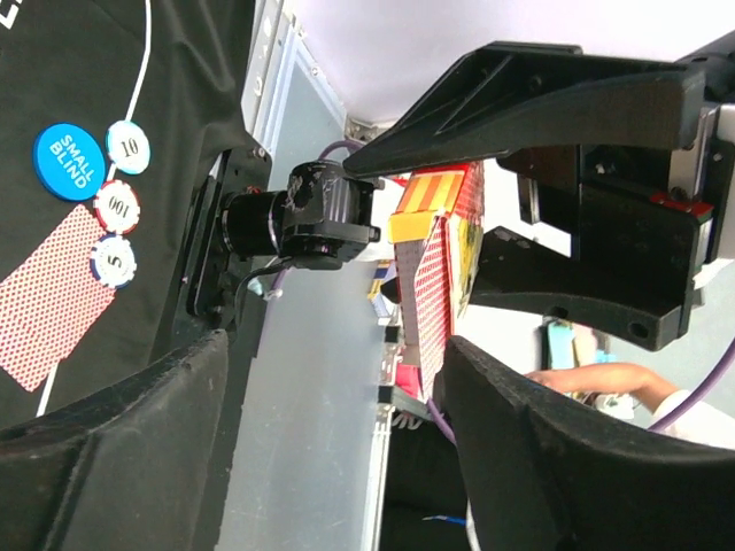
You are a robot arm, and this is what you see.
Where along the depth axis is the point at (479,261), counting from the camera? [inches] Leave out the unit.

9.4

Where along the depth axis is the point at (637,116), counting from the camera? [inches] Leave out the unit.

6.2

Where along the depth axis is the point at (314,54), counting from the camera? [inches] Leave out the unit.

25.9

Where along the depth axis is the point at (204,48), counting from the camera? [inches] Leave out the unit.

17.1

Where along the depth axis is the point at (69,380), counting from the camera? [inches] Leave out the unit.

12.5

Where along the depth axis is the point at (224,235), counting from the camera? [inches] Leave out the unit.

18.0

